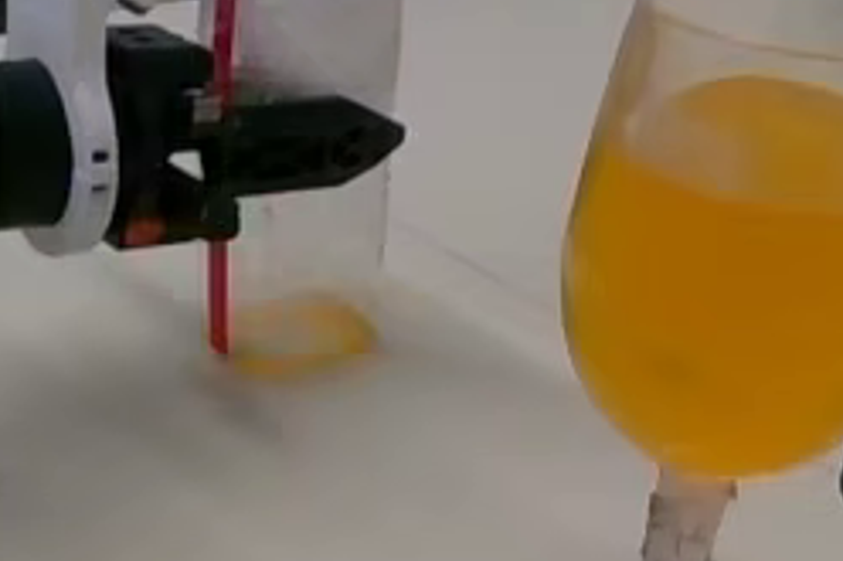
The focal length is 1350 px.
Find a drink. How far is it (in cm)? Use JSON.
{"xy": [752, 236], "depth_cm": 21.8}
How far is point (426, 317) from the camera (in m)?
0.47
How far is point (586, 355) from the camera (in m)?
0.25
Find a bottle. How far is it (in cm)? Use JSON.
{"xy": [300, 15], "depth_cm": 38.0}
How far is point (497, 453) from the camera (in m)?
0.40
